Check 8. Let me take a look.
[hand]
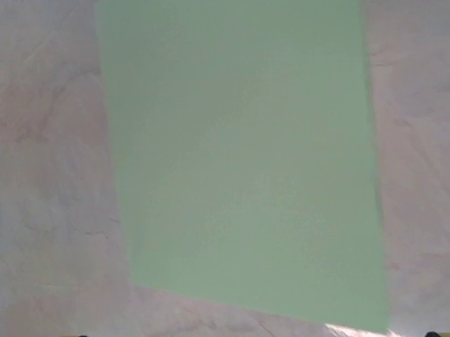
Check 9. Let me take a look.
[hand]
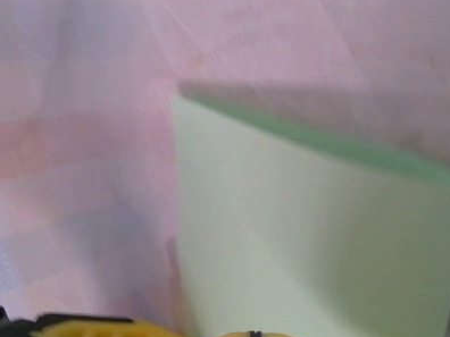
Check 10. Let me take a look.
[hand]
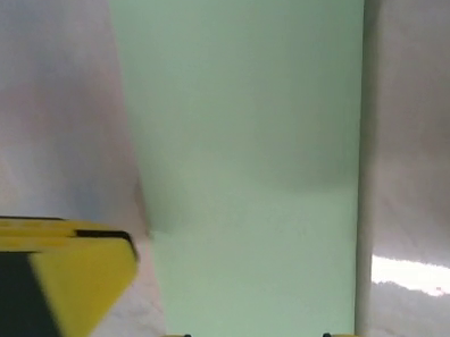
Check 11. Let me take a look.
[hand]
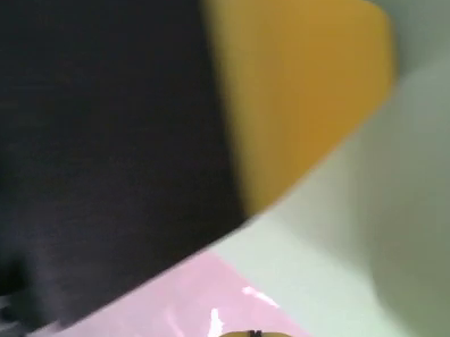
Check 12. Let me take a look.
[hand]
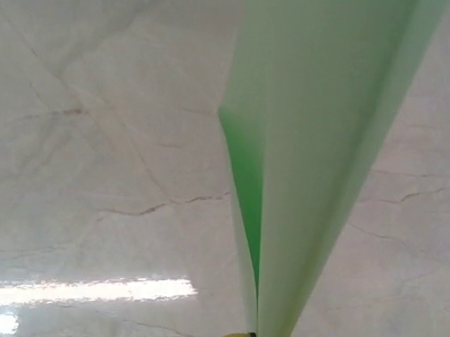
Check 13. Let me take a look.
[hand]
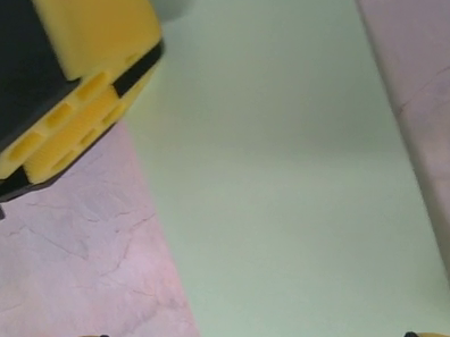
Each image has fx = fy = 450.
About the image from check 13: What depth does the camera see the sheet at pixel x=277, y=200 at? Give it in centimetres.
13.5 cm
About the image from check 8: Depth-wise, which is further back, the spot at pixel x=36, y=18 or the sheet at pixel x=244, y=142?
the spot at pixel x=36, y=18
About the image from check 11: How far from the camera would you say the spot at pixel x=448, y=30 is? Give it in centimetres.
7.4 cm
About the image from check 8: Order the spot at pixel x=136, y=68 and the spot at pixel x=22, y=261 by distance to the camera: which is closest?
the spot at pixel x=136, y=68
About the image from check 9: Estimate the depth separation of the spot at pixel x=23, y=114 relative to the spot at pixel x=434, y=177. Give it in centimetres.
18.0 cm
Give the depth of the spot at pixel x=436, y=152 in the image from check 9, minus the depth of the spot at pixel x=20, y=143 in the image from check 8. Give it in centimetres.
-34.0 cm
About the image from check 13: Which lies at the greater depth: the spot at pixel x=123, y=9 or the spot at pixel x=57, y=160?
the spot at pixel x=57, y=160
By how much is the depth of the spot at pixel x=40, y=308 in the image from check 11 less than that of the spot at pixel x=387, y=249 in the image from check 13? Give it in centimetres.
5.0 cm
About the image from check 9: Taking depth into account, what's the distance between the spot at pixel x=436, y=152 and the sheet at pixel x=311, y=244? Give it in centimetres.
4.3 cm
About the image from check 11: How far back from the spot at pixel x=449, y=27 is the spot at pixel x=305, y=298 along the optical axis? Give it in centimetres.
4.6 cm
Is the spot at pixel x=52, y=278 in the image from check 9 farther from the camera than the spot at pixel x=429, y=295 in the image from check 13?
yes
